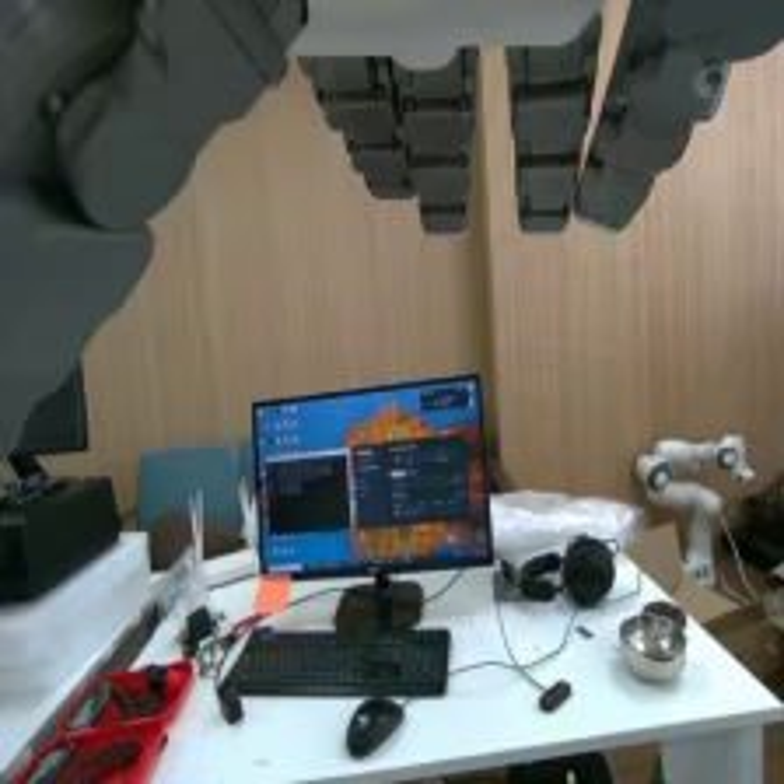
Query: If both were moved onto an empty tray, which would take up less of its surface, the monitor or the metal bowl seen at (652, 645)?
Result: the metal bowl
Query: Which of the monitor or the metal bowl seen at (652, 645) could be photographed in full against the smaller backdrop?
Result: the metal bowl
